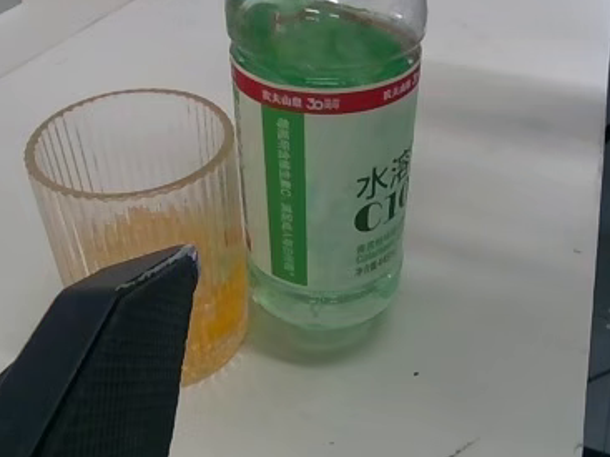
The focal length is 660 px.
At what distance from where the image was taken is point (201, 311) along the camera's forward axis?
0.24 m

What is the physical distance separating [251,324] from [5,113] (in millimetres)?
239

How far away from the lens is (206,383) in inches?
10.30

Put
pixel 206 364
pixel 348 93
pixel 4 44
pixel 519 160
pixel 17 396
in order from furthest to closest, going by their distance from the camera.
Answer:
1. pixel 4 44
2. pixel 519 160
3. pixel 206 364
4. pixel 348 93
5. pixel 17 396

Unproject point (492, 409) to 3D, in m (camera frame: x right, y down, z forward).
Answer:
(0.072, 0.069, 0.248)

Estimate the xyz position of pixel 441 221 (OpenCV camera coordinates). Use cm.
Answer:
(7.0, -0.4, 33.3)

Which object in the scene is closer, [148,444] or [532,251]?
[148,444]

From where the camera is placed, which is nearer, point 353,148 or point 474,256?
point 353,148

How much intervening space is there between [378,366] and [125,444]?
200mm

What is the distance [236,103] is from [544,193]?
203 mm

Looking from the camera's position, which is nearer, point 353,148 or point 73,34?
point 353,148

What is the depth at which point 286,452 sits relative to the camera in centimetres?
23.8

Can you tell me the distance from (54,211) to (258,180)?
65mm

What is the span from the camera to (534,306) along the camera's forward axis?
0.29 m

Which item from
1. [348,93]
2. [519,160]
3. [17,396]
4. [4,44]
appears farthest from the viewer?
[4,44]

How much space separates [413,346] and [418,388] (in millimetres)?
21

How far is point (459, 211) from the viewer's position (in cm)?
33.8

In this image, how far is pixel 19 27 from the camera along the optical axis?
511 millimetres

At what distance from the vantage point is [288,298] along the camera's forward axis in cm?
24.8

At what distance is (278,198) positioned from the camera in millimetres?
221

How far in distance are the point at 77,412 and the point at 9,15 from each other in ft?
1.78

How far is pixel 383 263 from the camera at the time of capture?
0.24 m

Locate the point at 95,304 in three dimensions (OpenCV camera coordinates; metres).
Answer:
(-0.023, 0.008, 0.075)
